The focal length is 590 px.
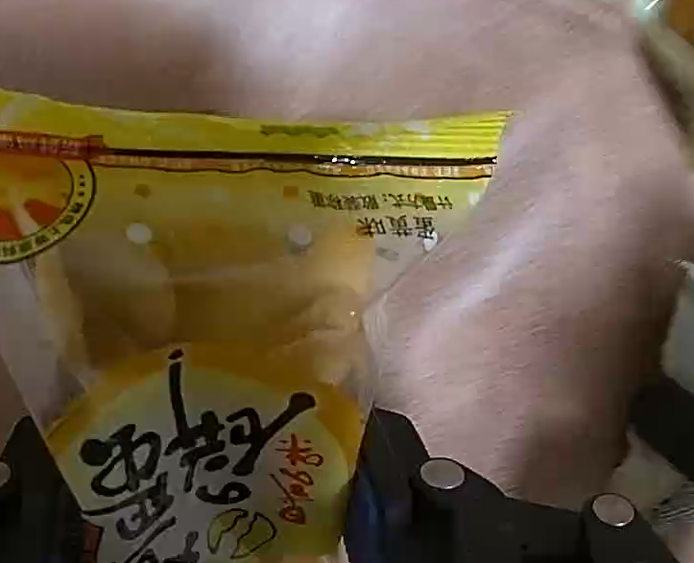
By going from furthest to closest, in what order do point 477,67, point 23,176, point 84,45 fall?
point 477,67, point 84,45, point 23,176

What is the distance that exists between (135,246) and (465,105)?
8.4cm

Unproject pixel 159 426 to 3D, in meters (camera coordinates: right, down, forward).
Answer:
(-0.024, 0.020, 0.073)

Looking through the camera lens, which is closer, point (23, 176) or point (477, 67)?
point (23, 176)

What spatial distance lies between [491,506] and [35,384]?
0.063m

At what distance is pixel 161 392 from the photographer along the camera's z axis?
7.3 cm

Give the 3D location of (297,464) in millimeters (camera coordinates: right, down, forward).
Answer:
(-6, 26, 80)

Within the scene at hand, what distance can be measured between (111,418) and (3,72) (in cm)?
6.9

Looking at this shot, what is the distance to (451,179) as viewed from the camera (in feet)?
0.283

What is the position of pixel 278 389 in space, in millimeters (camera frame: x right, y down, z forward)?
(-9, 14, 78)

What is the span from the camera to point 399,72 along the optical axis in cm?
11.9

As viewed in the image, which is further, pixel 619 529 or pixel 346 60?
pixel 346 60

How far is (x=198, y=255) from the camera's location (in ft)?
0.248

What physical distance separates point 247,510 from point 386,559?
0.021 meters

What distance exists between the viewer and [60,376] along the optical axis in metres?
0.070

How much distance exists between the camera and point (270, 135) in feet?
0.257

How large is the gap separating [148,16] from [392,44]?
2.00 inches

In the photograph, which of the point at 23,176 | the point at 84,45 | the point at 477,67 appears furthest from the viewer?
the point at 477,67

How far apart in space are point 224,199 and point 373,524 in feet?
0.162

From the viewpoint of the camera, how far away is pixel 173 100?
104 mm

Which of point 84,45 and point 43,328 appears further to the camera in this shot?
point 84,45

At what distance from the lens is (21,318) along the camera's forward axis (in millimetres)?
68

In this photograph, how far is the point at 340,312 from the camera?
0.271 ft
